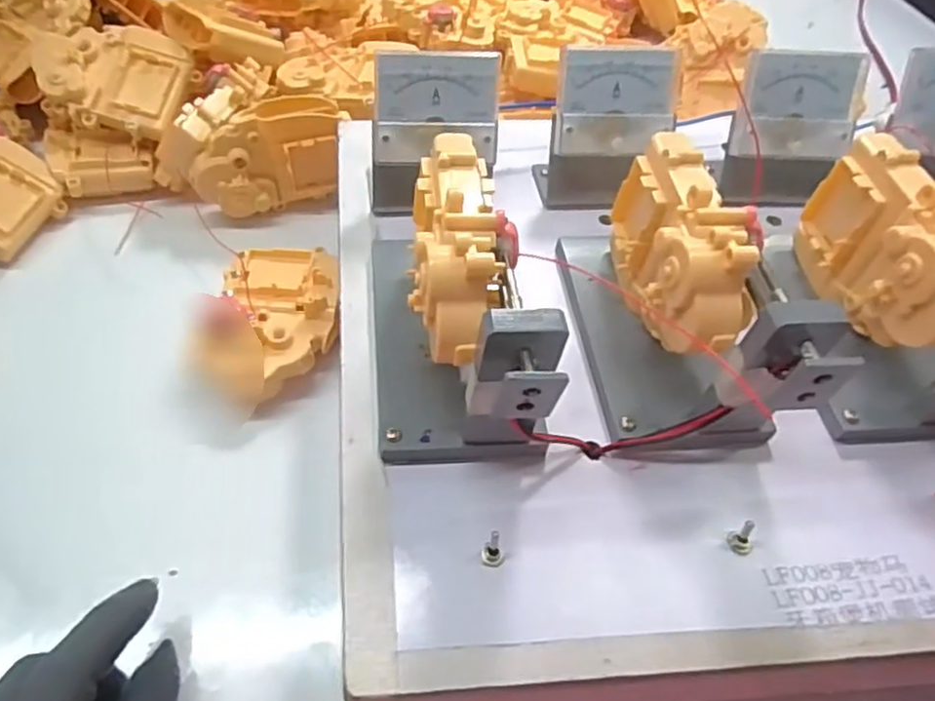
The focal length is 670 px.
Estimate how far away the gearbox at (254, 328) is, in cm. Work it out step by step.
Opposite edges: (255, 249), (255, 408)
Actual size ≈ 9.0 cm
Size in pixels = 408 − 249 = 159 px
Depth = focal length × actual size / size in pixels = 670 × 9.0 / 159 = 37.9 cm
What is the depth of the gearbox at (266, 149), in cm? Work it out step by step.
Opposite edges: (190, 167), (337, 166)
Actual size ≈ 9.5 cm
Size in pixels = √((337 − 190)² + (167 − 166)²) = 147 px
Depth = focal length × actual size / size in pixels = 670 × 9.5 / 147 = 43.3 cm
